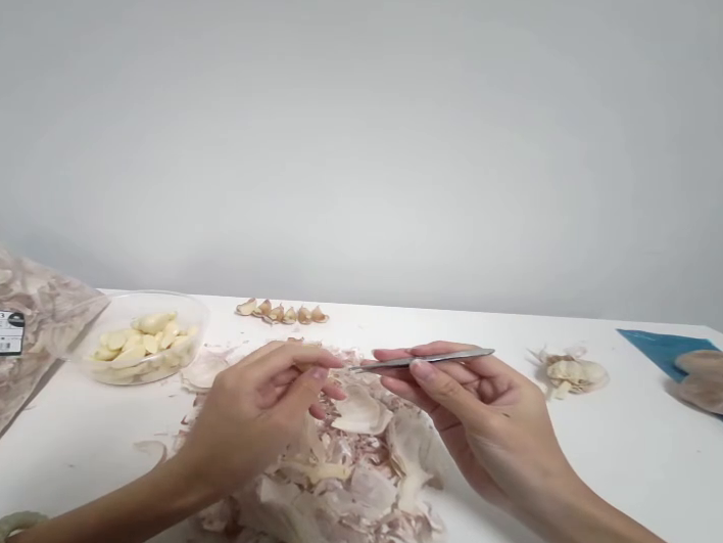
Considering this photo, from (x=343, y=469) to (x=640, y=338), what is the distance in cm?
48.6

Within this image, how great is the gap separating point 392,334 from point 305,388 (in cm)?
24.9

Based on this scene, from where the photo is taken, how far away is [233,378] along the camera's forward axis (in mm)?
163

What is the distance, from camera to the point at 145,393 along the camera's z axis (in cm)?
24.7

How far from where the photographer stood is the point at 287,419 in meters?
0.161

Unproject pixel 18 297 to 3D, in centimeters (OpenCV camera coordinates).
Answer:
(-28.1, 2.7, 21.1)

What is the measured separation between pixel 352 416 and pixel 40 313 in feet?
0.957

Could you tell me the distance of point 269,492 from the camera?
6.68 inches

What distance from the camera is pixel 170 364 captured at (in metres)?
0.255

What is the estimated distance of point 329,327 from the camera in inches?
15.94

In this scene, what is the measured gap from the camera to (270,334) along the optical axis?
14.41 inches

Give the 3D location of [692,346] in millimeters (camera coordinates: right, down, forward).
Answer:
(421, 135, 512)

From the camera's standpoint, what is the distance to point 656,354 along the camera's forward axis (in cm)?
47.8

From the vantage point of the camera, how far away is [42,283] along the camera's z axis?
240mm

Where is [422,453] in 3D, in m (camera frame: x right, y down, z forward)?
(0.046, 0.185, 0.245)
